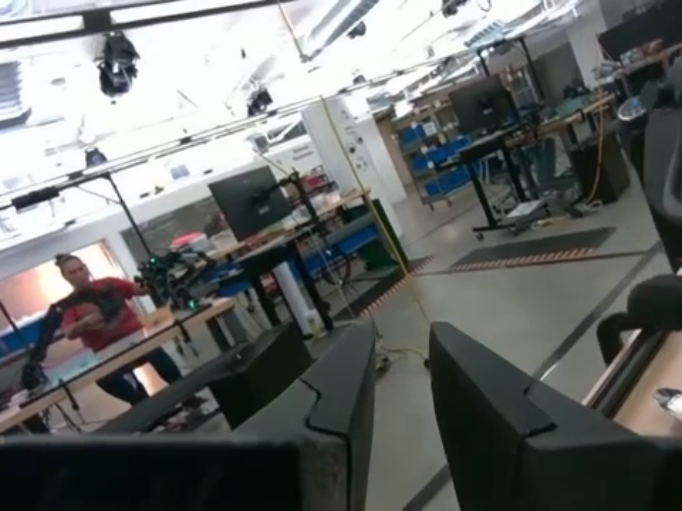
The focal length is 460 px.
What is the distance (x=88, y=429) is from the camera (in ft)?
8.936

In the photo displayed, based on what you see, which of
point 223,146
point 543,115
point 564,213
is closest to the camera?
point 564,213

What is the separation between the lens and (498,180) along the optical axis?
16.356 ft

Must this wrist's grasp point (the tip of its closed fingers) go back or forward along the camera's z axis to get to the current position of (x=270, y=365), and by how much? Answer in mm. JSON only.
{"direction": "forward", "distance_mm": 2264}

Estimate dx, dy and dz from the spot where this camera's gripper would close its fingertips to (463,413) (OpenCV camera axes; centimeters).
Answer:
(0.6, 0.7, -3.2)

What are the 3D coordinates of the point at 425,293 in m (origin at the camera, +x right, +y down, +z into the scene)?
(0.730, 0.324, 3.931)

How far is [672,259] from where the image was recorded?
1749mm

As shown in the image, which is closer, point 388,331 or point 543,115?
point 388,331

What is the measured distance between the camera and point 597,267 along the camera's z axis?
115.24 inches

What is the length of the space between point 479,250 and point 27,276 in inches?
155.71

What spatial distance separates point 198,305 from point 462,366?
2.964 metres

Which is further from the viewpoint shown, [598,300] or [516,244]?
[516,244]

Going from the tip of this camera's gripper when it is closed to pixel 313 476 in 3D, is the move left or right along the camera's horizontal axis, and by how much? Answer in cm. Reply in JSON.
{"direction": "left", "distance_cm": 1.7}

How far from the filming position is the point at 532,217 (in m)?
4.346

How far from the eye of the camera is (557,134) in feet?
14.335

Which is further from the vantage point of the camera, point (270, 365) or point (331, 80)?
point (331, 80)

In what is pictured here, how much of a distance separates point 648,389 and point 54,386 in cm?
260.0

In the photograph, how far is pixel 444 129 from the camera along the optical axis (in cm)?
559.3

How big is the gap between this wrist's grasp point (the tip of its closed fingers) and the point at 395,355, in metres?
2.996

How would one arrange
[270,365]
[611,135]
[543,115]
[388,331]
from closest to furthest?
[270,365] < [388,331] < [611,135] < [543,115]

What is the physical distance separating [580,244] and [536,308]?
96.1 cm

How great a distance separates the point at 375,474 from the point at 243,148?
4.212 meters

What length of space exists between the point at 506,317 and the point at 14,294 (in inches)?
150.05

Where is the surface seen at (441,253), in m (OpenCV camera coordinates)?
(1.073, -0.022, 4.881)

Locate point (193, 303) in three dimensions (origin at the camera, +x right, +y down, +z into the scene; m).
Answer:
(-0.948, 0.309, 3.016)

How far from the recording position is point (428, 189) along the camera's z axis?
586.8cm

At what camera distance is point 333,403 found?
0.065 metres
